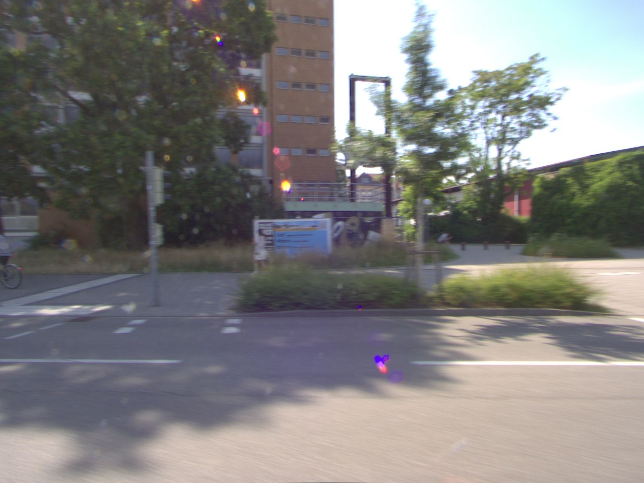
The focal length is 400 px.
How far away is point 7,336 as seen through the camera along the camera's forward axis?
6.63m

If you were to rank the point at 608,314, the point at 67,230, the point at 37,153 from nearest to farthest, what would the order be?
1. the point at 608,314
2. the point at 37,153
3. the point at 67,230

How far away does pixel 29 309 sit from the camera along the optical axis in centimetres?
917

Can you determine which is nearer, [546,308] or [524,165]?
[546,308]

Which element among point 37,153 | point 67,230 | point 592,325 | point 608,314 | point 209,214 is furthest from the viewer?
point 67,230

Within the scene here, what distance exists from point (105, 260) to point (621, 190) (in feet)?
98.7

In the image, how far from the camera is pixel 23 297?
35.1 feet

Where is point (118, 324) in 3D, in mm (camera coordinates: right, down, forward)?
(-3853, 1514, 7496)

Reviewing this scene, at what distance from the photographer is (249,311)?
8402 millimetres

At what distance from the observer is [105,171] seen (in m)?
16.3

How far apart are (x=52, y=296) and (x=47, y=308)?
6.09 ft

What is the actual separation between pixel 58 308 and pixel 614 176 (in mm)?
30992

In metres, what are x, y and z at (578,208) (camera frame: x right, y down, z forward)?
(18.87, -2.34, 28.86)

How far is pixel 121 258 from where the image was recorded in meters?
18.1

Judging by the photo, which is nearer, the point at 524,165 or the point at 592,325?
the point at 592,325

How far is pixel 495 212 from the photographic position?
39.5m

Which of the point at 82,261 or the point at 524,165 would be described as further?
the point at 524,165

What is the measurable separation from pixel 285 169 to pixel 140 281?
33.9 meters

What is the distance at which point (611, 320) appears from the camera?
24.2 feet

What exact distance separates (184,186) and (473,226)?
3078 centimetres

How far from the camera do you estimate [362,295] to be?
27.1 ft

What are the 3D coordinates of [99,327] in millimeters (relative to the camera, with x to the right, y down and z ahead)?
(-4080, 1517, 7274)

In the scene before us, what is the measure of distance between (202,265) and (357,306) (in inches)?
366
